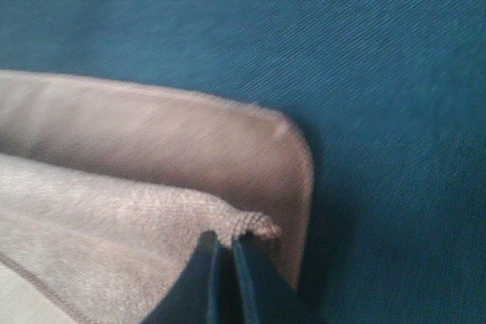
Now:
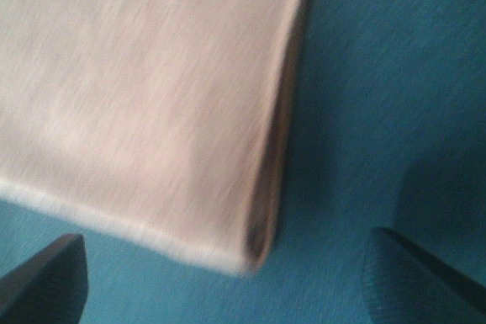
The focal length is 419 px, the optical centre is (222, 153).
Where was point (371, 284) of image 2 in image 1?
on the gripper
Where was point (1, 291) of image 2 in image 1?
on the gripper
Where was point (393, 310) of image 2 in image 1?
on the gripper
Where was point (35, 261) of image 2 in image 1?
on the gripper
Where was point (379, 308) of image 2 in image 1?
on the gripper
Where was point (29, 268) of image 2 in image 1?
on the gripper
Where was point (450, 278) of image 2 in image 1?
on the gripper
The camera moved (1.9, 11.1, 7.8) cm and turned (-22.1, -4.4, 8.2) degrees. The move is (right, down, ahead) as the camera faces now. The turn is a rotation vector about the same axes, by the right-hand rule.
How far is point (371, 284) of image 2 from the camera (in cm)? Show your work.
In image 1: it moves with the camera, so can't triangulate
Estimated depth: about 11.5 cm
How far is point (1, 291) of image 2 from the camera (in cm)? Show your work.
In image 1: it moves with the camera, so can't triangulate
Estimated depth: about 8.6 cm
